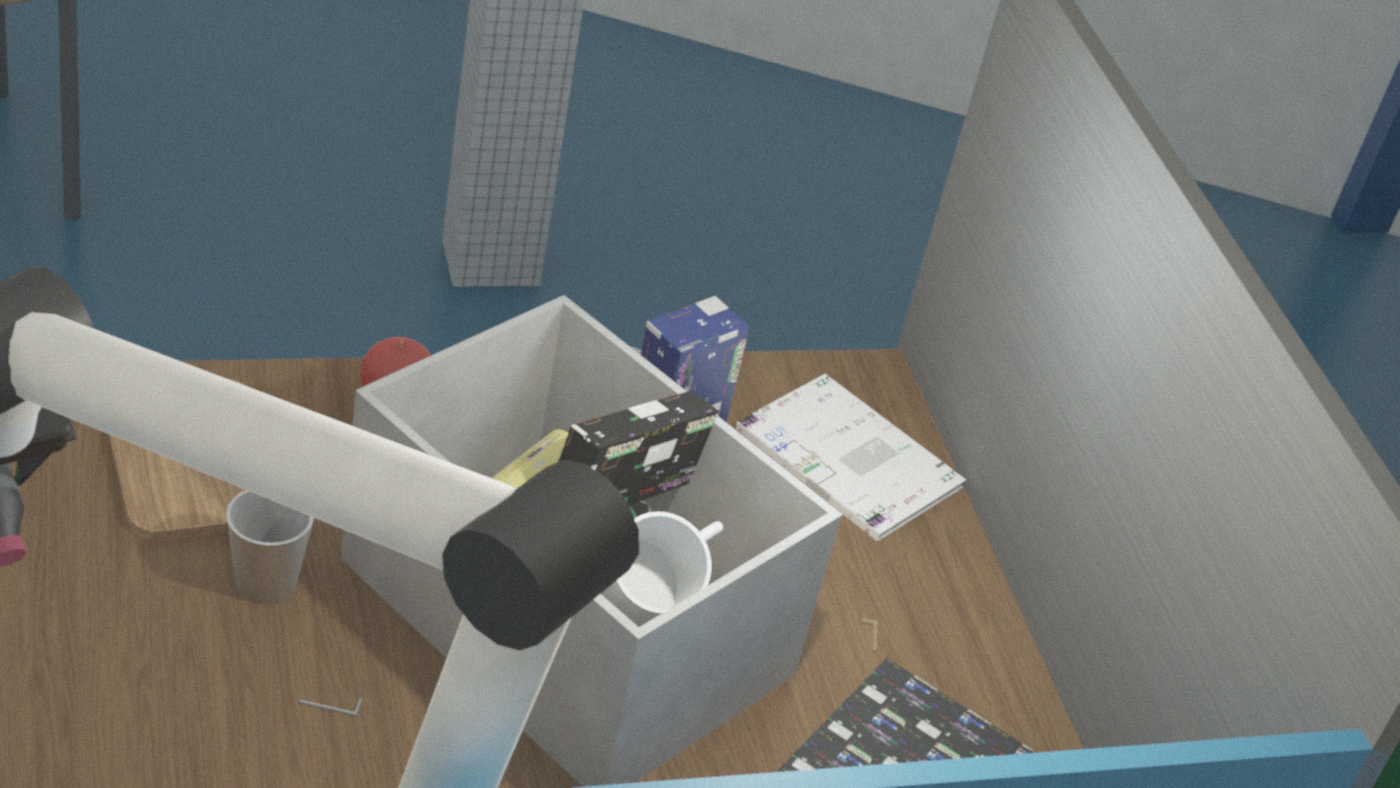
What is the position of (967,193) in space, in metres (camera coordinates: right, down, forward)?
(0.291, -0.218, 2.315)

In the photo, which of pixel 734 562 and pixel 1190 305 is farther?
pixel 734 562

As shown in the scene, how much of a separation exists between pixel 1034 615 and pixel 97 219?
6.596ft

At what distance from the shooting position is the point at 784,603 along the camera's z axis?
1.963 meters

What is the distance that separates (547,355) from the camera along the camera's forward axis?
7.030 feet

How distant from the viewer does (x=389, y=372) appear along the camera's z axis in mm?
2227

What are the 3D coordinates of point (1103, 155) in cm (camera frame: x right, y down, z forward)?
(38.0, -22.5, 200.8)

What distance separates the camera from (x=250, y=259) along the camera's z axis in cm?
355.9

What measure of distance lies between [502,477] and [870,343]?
1.800m

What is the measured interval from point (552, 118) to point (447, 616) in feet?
5.114

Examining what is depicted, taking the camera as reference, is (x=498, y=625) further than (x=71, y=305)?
No

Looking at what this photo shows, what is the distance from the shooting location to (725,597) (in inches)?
73.29

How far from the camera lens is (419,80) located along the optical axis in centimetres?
405.8

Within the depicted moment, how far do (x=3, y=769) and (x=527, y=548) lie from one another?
753mm

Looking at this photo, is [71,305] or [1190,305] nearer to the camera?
[71,305]

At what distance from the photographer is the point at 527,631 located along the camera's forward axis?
4.408 ft

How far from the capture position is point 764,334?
11.953 ft
